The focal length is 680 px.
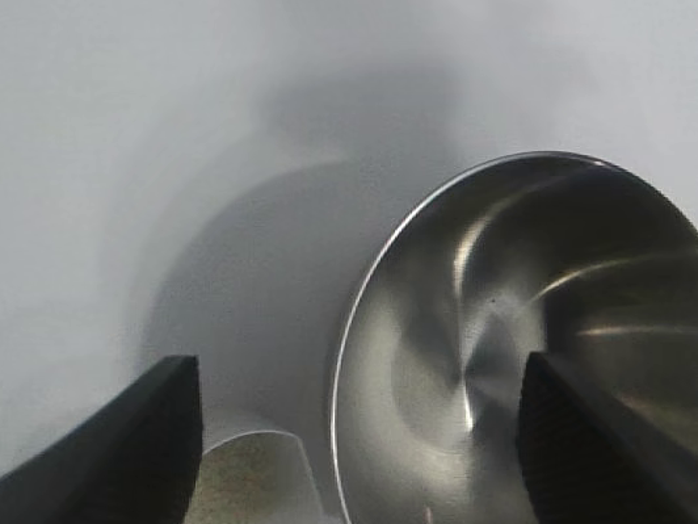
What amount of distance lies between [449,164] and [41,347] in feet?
0.73

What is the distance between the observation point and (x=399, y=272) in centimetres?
34.5

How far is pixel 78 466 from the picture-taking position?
0.275 feet

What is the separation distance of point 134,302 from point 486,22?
253 millimetres

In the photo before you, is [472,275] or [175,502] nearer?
[175,502]

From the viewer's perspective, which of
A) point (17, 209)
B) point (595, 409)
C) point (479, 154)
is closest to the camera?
point (595, 409)

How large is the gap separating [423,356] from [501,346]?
44 millimetres

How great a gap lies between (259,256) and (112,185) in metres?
0.08

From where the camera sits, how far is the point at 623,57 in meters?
0.42

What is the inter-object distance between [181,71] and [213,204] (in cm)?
6.7

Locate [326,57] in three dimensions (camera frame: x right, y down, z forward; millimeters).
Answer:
(-12, -110, 361)

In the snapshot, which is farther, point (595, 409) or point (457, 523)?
point (457, 523)

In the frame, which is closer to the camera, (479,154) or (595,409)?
(595,409)

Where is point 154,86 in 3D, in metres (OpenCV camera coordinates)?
(-0.094, -0.085, 0.328)

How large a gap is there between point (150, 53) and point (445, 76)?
0.16m

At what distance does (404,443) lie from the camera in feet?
1.14

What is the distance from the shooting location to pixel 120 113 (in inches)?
12.68

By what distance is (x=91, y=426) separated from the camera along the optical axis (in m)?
0.10

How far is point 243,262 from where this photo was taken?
338mm

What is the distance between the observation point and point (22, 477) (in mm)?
82

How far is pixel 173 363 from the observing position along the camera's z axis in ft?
0.38

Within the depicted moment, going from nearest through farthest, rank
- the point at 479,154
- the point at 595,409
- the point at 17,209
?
the point at 595,409 → the point at 17,209 → the point at 479,154

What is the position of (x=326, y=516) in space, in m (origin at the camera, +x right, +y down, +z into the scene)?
(-0.011, 0.128, 0.347)
